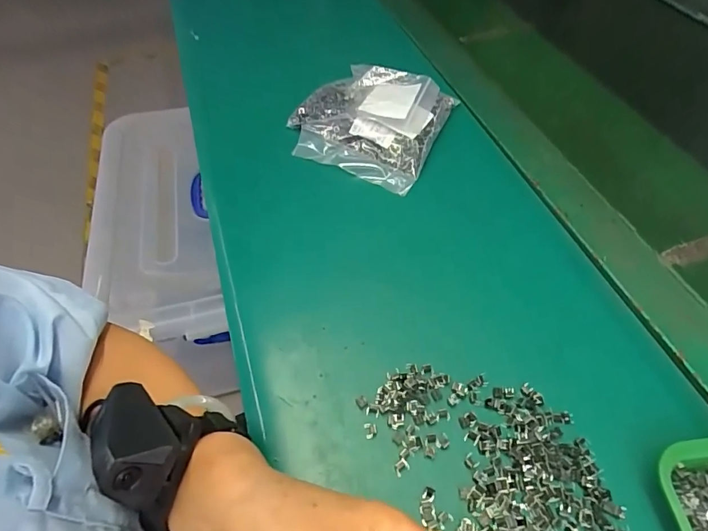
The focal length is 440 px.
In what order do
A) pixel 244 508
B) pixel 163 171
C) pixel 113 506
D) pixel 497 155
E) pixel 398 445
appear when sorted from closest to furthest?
1. pixel 244 508
2. pixel 113 506
3. pixel 398 445
4. pixel 497 155
5. pixel 163 171

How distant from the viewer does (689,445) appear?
0.253 m

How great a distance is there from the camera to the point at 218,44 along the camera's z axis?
0.846m

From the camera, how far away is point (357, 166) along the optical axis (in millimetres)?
433

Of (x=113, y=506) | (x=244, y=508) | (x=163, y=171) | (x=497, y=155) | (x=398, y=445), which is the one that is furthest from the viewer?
(x=163, y=171)

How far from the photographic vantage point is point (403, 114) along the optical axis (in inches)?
17.09

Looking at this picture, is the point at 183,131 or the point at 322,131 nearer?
the point at 322,131

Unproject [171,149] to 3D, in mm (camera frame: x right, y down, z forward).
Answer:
(-409, -262, 1024)

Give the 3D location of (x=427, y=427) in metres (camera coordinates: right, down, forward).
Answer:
(0.048, 0.105, 0.283)

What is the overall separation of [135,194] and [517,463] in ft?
3.175

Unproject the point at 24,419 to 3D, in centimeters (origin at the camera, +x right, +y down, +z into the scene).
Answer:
(-17.9, 8.4, 25.3)

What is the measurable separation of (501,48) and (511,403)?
0.687 metres

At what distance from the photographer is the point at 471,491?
0.258 metres

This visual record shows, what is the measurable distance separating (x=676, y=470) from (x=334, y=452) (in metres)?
0.209

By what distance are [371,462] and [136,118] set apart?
103.9cm

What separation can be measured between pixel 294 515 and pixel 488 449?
134mm

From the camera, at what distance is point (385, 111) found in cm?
43.9

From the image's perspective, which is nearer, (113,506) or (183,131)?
(113,506)

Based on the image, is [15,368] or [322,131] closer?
[15,368]

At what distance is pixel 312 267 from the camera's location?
0.797 meters

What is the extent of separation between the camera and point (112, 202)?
1.004 meters

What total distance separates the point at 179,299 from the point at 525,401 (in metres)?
0.654

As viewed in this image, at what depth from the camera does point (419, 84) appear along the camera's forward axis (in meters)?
0.466
